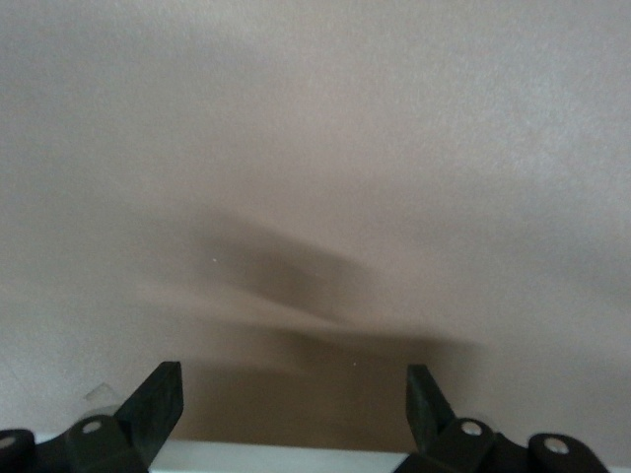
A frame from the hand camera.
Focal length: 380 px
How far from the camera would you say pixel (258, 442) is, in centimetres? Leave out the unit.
24.1
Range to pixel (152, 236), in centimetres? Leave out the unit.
18.9
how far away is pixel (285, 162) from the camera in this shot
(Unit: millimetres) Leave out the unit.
174
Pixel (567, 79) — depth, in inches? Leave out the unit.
6.2
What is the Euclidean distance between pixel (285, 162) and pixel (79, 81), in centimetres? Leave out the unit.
9.5
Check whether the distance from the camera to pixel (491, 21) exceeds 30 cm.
No
